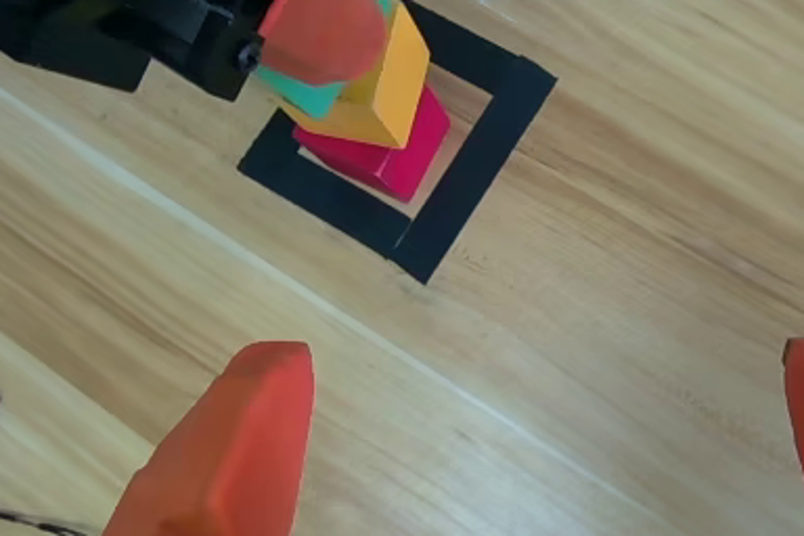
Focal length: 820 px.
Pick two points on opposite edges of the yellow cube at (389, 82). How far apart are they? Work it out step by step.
Real span ≈ 4.6 cm
Endpoints: (331, 137), (426, 48)
Span in the image = √((426 − 331)² + (137 − 48)²) = 130 px
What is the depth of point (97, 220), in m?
0.365
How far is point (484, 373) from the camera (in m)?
0.330
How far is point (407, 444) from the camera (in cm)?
33.1
